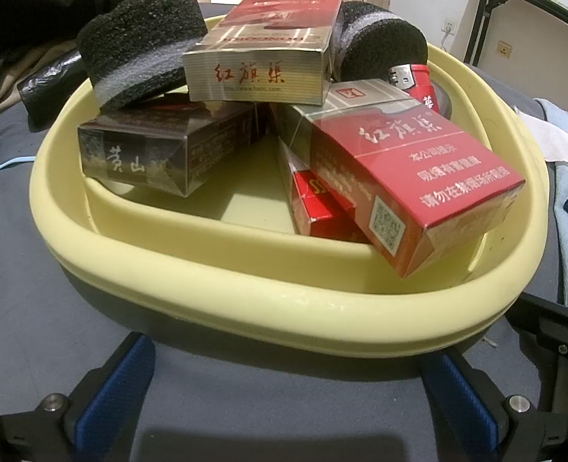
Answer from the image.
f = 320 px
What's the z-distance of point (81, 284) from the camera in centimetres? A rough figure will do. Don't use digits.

Eleven centimetres.

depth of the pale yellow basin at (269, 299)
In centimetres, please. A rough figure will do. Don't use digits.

Seven centimetres.

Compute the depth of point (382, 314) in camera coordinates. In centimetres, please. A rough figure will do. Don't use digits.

Seven centimetres.

